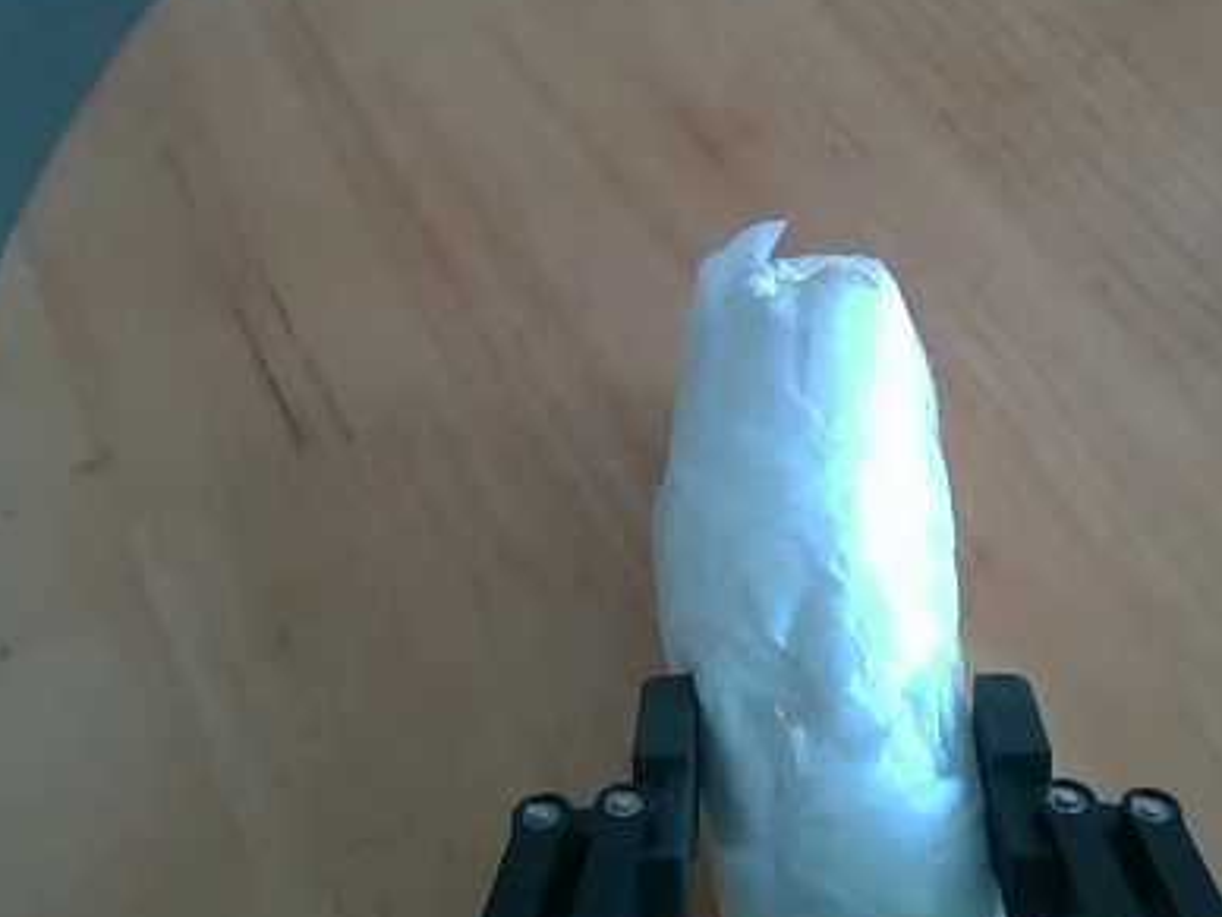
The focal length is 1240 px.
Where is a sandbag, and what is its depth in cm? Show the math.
Pixel: (814, 562)
Opposite edges: (660, 605), (954, 570)
Apparent span = sqrt((954 - 660)^2 + (605 - 570)^2) = 296 px
Real span ≈ 4.1 cm
Distance = focal length * real span / apparent span = 1240 * 4.1 / 296 = 17.2 cm
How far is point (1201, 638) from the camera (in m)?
0.21
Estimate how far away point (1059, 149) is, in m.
0.26
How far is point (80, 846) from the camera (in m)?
0.20
